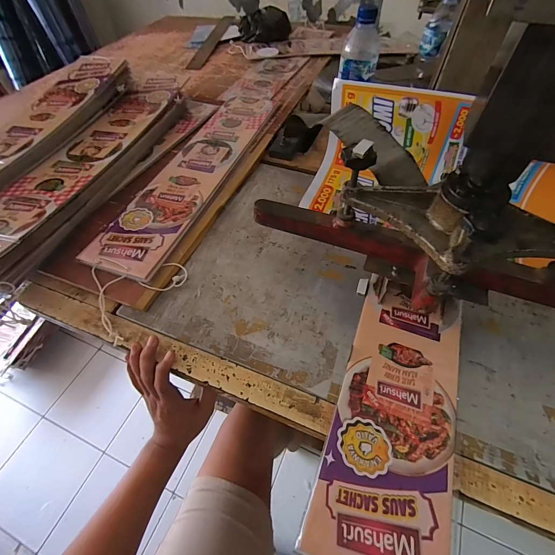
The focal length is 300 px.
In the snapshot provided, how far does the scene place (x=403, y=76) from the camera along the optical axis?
742mm

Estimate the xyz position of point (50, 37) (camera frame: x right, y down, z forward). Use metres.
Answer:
(-1.200, -1.265, 1.587)

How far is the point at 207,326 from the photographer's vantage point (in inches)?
16.01

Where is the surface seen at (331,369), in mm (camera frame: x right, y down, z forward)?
(66, 113, 370)

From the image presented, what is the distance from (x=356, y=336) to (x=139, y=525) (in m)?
0.371

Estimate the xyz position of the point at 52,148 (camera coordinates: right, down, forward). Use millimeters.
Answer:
(-421, -242, 562)

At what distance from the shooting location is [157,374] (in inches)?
14.66

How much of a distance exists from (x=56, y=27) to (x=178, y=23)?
0.840m

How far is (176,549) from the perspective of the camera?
46.4 centimetres

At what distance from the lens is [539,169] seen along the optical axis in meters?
0.491

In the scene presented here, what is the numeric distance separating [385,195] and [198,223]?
306 mm

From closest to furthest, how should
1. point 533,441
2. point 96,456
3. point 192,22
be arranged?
1. point 533,441
2. point 96,456
3. point 192,22

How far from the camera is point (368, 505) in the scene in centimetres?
28.8

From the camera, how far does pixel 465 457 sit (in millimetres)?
317

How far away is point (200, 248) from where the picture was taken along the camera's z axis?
487 millimetres

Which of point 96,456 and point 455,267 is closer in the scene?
point 455,267

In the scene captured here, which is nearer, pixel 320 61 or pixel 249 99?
pixel 249 99

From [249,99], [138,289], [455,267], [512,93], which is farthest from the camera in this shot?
[249,99]

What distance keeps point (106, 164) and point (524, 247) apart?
0.632 meters

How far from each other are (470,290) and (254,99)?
0.662 meters

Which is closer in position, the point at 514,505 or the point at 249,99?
the point at 514,505

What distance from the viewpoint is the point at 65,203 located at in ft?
1.563

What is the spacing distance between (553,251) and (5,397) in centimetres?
186.0
